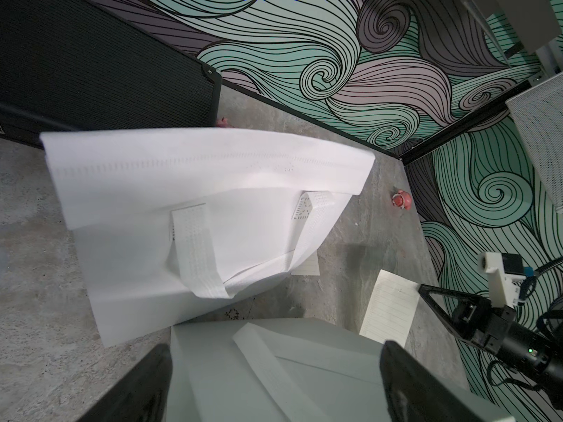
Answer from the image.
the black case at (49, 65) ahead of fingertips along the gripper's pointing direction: 0.257 meters
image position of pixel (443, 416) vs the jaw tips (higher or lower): Lower
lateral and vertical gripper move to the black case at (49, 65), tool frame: Left: 0.264 meters; up: 0.110 meters
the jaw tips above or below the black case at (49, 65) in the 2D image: Below
